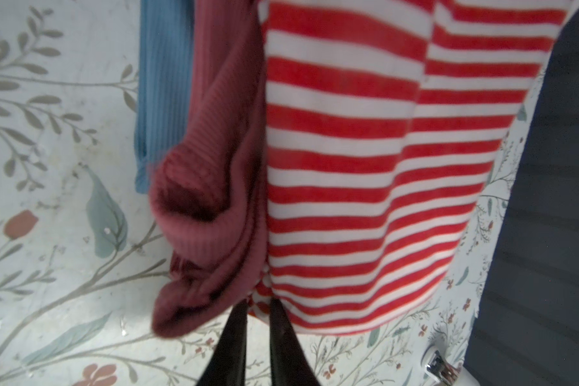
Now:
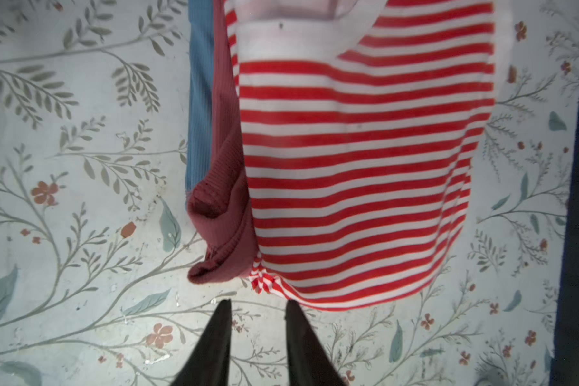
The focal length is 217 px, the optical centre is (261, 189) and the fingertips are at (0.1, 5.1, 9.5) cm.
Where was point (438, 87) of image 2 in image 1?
[522, 37]
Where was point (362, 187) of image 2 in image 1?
[415, 170]
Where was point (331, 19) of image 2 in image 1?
out of view
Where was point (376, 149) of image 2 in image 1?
[440, 118]
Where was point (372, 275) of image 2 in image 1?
[400, 284]
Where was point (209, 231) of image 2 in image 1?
[197, 242]
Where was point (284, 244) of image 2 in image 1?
[317, 255]
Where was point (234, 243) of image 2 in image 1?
[240, 258]
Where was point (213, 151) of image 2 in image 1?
[196, 89]
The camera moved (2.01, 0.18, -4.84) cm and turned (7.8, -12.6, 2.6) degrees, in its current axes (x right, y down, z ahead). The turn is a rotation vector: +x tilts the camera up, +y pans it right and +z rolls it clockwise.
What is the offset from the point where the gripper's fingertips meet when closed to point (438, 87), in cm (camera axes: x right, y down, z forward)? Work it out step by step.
In image 1: (522, 37)
Lens distortion: small
Corrected for the turn = (522, 37) rotated by (-7.8, 12.6, -2.6) degrees = (630, 18)
Disparity in x = 630 - 438 = 192 px
Pixels from centre = 630 - 261 = 369 px
Depth = (focal length * move right - pixels from centre * move ahead) / disparity = (217 * 2.01 - 369 * (-4.84)) / 192 = (436.17 - (-1785.96)) / 192 = 2222.13 / 192 = 11.6 cm
Right of the camera: about 9.5 cm
Down from the camera: about -5.1 cm
Offset = (right, down, depth) - fingertips = (9.5, -5.1, 11.6) - (0.1, 5.1, 9.5) = (9.4, -10.2, 2.1) cm
Between the fingers? no
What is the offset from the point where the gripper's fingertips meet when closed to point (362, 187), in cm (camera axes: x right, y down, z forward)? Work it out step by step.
In image 1: (415, 170)
Lens distortion: small
Corrected for the turn = (415, 170) rotated by (-7.8, 12.6, -2.6) degrees = (500, 189)
Disparity in x = 500 - 362 = 138 px
Pixels from centre = 500 - 261 = 239 px
Depth = (focal length * move right - pixels from centre * move ahead) / disparity = (217 * 2.01 - 239 * (-4.84)) / 138 = (436.17 - (-1156.76)) / 138 = 1592.93 / 138 = 11.5 cm
Right of the camera = (x - centre x) * depth / focal length = (362 - 261) * 11.5 / 217 = 5.4 cm
Down from the camera = (y - centre y) * depth / focal length = (187 - 189) * 11.5 / 217 = -0.1 cm
Offset = (right, down, depth) - fingertips = (5.4, -0.1, 11.5) - (0.1, 5.1, 9.5) = (5.3, -5.2, 2.0) cm
Between the fingers? no
